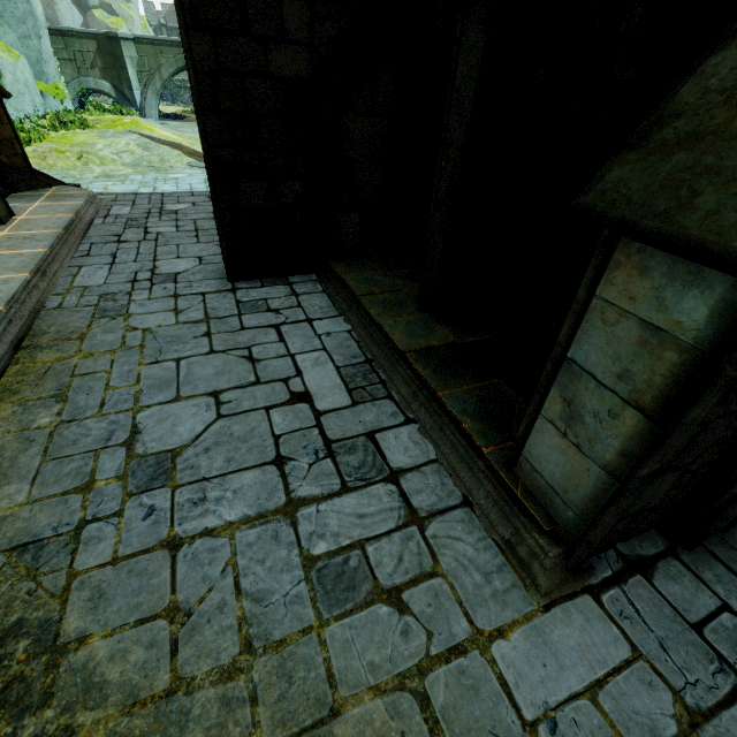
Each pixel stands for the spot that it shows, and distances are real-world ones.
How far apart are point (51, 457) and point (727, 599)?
5.64m

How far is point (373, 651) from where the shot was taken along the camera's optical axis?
7.68ft

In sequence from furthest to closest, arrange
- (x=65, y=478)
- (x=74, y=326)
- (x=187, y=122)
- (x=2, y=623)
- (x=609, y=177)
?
(x=187, y=122) > (x=74, y=326) > (x=65, y=478) > (x=2, y=623) > (x=609, y=177)

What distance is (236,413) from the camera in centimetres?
393

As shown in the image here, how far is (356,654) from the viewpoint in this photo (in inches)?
91.4

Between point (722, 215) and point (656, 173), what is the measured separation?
37 cm

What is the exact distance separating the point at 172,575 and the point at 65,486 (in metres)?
1.37

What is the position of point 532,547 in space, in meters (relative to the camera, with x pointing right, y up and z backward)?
(1.25, -1.36, -2.80)

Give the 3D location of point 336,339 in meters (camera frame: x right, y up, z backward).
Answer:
(-0.45, 0.41, -5.21)

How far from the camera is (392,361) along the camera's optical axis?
463 cm

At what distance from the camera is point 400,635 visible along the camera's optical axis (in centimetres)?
241

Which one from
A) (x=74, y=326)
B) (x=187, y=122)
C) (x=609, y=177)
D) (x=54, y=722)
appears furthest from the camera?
(x=187, y=122)

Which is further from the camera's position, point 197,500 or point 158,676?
point 197,500

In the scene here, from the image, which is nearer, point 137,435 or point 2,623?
point 2,623

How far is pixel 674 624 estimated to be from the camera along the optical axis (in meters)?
2.55

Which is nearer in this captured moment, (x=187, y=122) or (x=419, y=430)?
(x=419, y=430)

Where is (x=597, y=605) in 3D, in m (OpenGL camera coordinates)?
(1.62, -1.68, -2.62)

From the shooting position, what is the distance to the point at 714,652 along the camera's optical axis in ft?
7.97

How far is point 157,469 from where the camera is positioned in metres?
3.33

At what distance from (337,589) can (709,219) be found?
288 cm

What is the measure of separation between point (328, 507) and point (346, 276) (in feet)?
13.3

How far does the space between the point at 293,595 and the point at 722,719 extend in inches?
105

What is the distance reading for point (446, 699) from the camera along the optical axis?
85.3 inches
